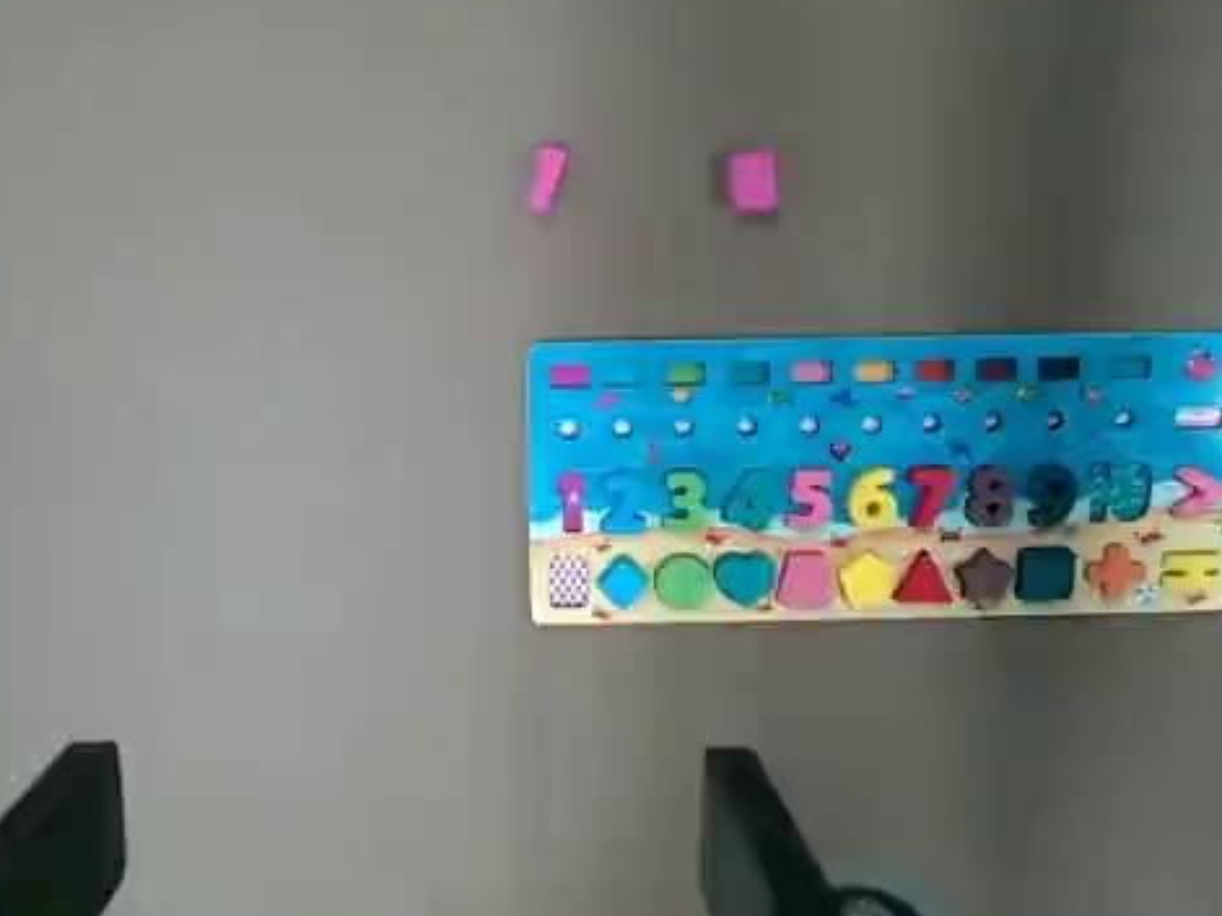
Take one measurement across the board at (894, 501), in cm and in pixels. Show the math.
Real span ≈ 17.8 cm
Edge pixels: (892, 335), (896, 616)
Span in pixels = √((896 - 892)² + (616 - 335)²) = 281 px
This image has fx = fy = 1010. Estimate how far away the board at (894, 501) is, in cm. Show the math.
Depth = focal length × real span / span in pixels = 1010 × 17.8 / 281 = 64.0 cm
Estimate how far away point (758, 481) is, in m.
0.624
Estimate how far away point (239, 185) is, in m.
0.599
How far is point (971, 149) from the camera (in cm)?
59.1
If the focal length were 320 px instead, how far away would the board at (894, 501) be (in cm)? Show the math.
Depth = focal length × real span / span in pixels = 320 × 17.8 / 281 = 20.3 cm
